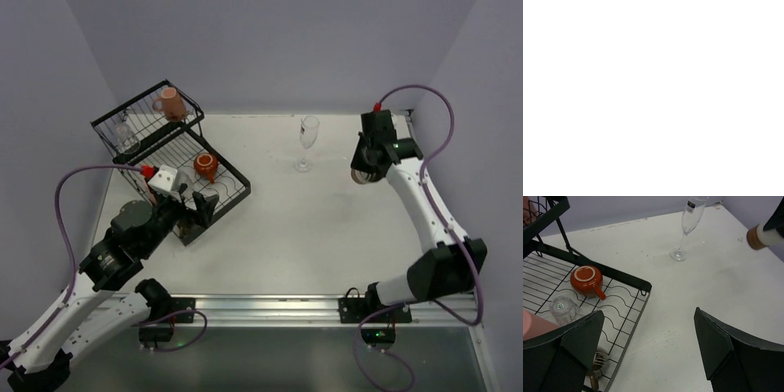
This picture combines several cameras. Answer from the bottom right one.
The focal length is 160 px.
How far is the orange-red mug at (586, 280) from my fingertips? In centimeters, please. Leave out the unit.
31

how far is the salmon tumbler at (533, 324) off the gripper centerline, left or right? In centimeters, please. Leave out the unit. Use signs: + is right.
-20

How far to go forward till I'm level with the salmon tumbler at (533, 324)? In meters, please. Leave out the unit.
0.06

